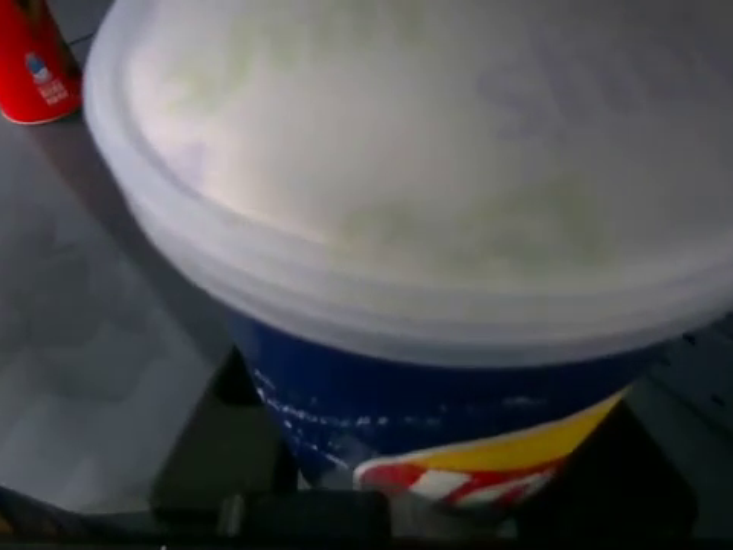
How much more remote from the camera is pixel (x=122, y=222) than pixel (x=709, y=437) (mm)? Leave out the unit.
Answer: 78
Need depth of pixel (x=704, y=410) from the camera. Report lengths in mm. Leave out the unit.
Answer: 227
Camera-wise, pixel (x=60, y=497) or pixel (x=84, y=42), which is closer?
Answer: pixel (x=60, y=497)
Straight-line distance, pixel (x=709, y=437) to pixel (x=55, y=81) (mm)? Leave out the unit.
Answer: 445
